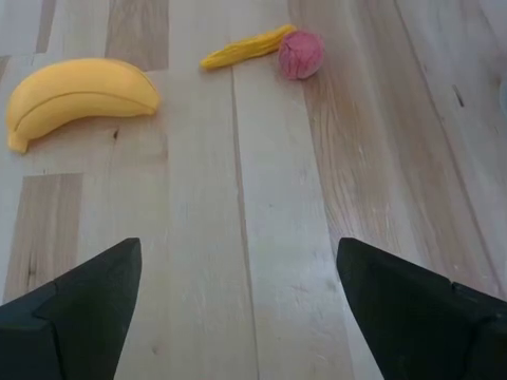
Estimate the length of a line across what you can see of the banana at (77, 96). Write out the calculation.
True span ~ 8.7 cm
Edges: (6, 117), (147, 76)
Span in the image = sqrt((147 - 6)**2 + (117 - 76)**2) = 147 px
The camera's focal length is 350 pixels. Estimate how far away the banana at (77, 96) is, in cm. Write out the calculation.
Depth = focal length * true span / span in the image = 350 * 8.7 / 147 = 20.7 cm
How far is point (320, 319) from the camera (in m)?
0.169
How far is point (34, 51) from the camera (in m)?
0.250
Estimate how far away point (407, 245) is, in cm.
17.9
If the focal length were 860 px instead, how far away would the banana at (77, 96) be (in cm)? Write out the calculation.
Depth = focal length * true span / span in the image = 860 * 8.7 / 147 = 50.9 cm
